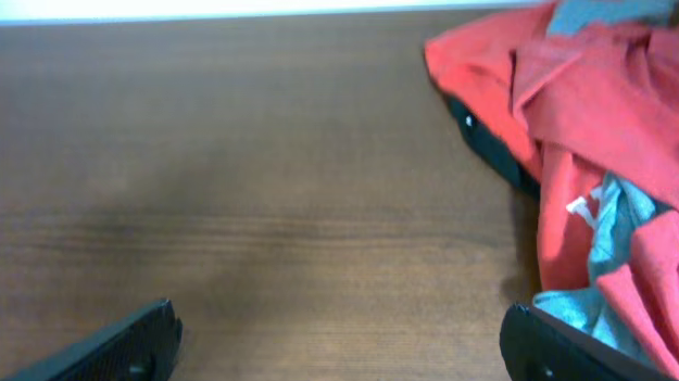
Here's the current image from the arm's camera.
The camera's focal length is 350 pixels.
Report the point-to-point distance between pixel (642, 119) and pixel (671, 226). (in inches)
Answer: 4.7 inches.
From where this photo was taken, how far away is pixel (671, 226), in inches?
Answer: 9.3 inches.
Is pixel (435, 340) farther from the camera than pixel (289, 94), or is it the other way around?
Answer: Pixel (289, 94).
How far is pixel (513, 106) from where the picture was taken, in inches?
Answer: 14.6 inches.
